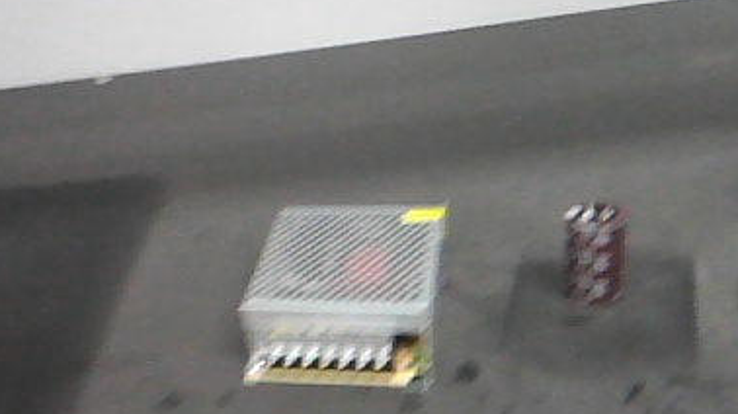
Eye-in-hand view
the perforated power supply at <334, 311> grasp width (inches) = 3.9
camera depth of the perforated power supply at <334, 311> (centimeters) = 49.0
